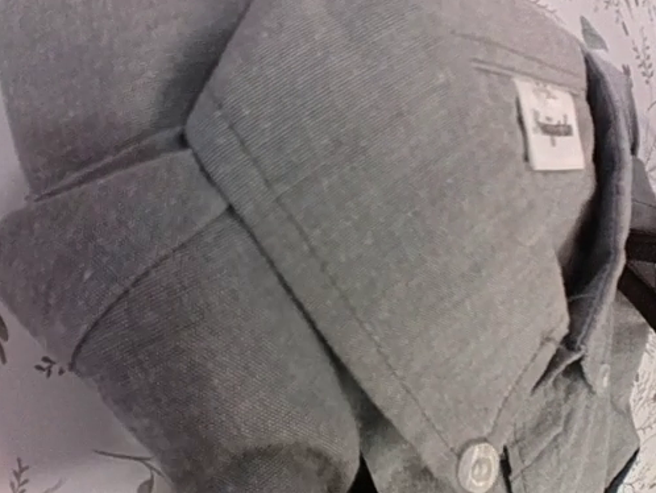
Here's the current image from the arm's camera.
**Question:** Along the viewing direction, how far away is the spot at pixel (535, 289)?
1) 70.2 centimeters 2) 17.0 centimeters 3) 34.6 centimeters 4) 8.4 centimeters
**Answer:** 4) 8.4 centimeters

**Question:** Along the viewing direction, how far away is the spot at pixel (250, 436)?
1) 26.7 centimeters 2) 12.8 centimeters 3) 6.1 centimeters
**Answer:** 3) 6.1 centimeters

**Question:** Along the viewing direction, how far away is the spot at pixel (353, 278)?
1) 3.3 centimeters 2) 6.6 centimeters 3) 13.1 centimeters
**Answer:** 2) 6.6 centimeters

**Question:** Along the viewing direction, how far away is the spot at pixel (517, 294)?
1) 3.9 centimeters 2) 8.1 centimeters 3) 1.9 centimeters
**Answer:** 2) 8.1 centimeters

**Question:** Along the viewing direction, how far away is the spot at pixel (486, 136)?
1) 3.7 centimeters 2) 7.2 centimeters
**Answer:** 2) 7.2 centimeters

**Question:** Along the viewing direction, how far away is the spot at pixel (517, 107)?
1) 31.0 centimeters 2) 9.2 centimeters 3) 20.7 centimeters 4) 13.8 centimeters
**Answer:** 2) 9.2 centimeters

